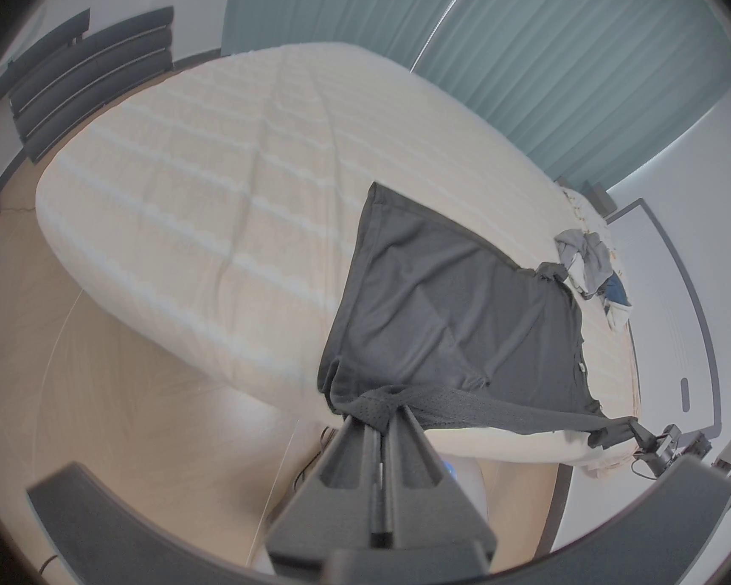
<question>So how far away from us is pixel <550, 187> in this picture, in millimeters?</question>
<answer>About 864 mm from the camera.</answer>
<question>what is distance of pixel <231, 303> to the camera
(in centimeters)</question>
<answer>Roughly 18.8 cm.</answer>
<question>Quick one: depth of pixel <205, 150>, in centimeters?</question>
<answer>About 23.3 cm.</answer>
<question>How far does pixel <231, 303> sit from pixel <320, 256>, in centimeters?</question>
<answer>It's about 10.3 cm.</answer>
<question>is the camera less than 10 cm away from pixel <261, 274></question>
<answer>No.</answer>
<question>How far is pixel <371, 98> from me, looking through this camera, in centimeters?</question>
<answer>Close to 46.2 cm.</answer>
